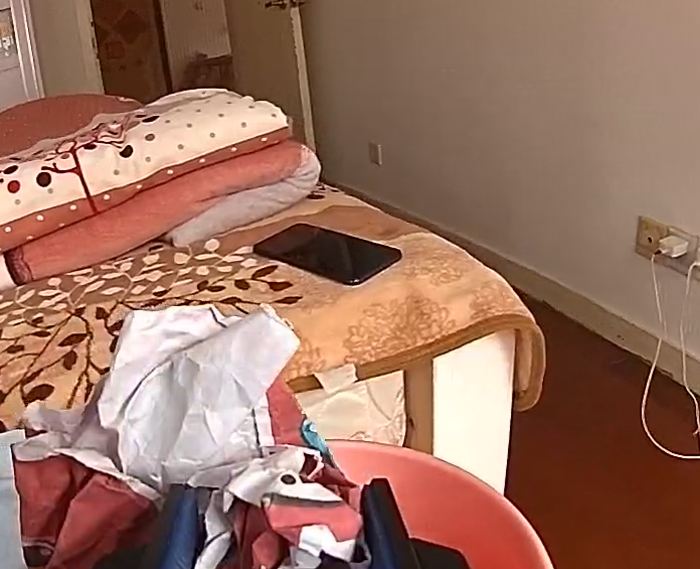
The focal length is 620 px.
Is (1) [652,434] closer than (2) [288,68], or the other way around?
(1) [652,434]

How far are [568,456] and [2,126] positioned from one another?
152.3 cm

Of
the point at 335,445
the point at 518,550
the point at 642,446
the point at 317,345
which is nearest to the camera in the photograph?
the point at 518,550

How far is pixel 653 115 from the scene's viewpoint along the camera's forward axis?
116.3 centimetres

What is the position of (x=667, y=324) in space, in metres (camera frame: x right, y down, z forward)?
(0.703, 0.073, 1.241)

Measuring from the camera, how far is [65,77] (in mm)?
2676

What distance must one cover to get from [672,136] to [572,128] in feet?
0.971

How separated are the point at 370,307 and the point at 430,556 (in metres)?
0.448

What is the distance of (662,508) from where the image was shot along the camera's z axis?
0.893 m

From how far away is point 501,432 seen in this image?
629 mm

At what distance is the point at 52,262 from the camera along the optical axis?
25.20 inches

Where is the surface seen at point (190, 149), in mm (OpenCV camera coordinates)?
(-171, -150, 654)

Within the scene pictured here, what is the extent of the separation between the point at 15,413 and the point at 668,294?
1247mm

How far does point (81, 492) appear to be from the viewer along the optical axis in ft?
0.362

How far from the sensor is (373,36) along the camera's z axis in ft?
6.840

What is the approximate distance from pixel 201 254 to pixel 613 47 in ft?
3.411

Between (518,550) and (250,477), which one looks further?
(518,550)

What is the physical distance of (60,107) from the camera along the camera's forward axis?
4.750 feet

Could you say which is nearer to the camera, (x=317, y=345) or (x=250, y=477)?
(x=250, y=477)

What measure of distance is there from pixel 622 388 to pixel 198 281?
0.986 m

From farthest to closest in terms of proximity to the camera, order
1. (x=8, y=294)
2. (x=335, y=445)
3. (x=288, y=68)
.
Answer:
(x=288, y=68), (x=8, y=294), (x=335, y=445)

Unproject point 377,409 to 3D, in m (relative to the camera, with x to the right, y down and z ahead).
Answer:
(0.027, 0.116, 0.571)

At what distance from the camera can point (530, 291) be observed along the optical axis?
166.2cm
